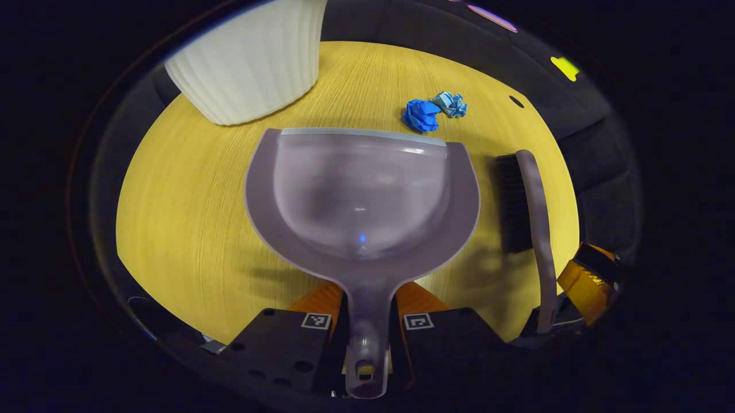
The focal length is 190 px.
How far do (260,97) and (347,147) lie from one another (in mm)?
119

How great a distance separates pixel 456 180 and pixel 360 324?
16.0cm

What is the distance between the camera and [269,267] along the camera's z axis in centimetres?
14.5

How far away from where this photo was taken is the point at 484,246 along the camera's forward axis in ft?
0.58

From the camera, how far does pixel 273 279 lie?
14.3 centimetres

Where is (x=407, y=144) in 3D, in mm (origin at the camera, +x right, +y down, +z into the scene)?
(39, -71, 160)

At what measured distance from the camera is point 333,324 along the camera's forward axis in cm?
7.2

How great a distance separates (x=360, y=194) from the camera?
0.529 feet

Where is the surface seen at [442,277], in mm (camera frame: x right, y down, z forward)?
(76, 77, 163)

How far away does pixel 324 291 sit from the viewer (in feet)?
0.36

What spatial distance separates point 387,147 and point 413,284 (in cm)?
13.4

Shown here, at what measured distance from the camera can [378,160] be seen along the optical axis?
0.16 metres

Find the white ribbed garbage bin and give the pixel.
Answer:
(253, 63)

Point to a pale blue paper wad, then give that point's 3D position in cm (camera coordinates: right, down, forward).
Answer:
[451, 104], at (11.5, -16.2, 19.1)

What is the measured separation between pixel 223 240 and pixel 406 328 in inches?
7.19

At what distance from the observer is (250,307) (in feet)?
0.43

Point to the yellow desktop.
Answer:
(189, 218)

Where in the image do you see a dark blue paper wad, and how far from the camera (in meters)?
(421, 115), 0.169 meters

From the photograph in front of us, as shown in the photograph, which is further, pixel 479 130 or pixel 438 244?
pixel 479 130

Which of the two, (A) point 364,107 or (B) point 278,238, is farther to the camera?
(A) point 364,107
